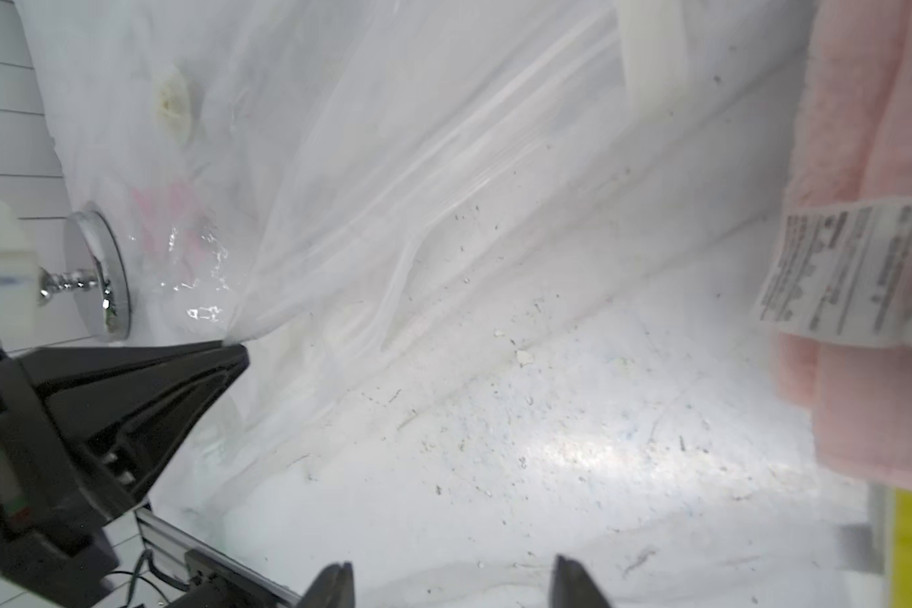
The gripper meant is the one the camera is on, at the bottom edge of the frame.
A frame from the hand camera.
Query: Estimate how far the folded pink towel located at (911, 139) sits to the left or right of the gripper tips.
a: left by 4 inches
b: right by 4 inches
Result: b: right by 4 inches
